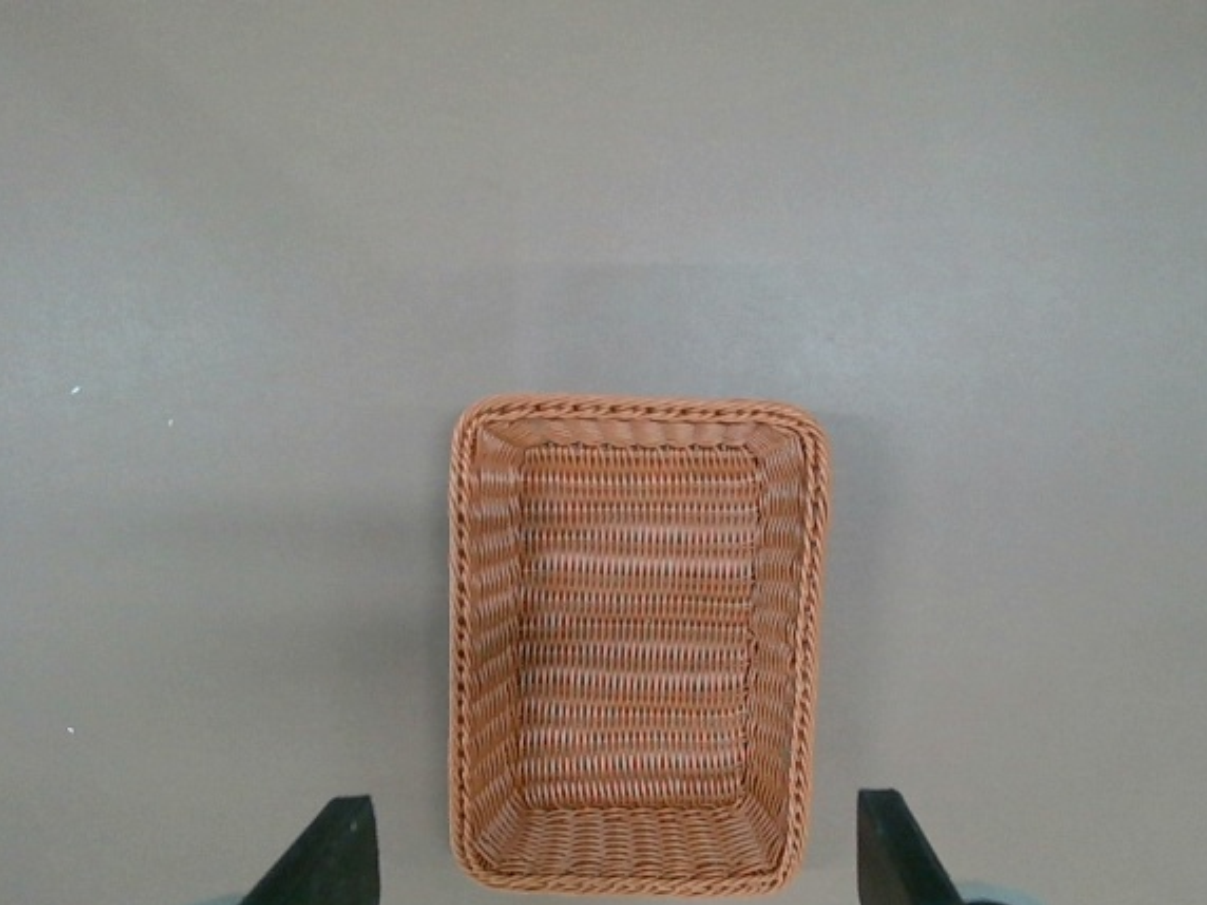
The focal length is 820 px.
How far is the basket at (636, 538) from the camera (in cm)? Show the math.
Physical size ≈ 33.9 cm
Opposite edges: (626, 892), (641, 399)
Size in the image = √((641 - 626)² + (892 - 399)²) = 493 px
Distance from the camera = focal length · physical size / size in the image = 820 · 33.9 / 493 = 56.4 cm
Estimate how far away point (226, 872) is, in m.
0.61
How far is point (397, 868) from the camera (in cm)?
61.5
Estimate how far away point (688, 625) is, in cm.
59.3
